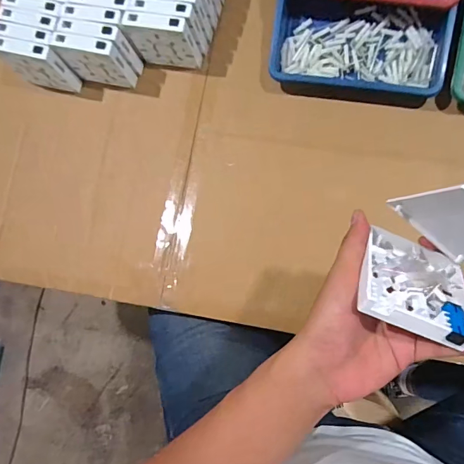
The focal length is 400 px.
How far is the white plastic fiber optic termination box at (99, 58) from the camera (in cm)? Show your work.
Edges: (50, 47), (129, 64)
Actual span ~ 11.6 cm
Apparent span = sqrt((129 - 50)**2 + (64 - 47)**2) = 81 px
Depth = focal length * actual span / apparent span = 400 * 11.6 / 81 = 57.3 cm
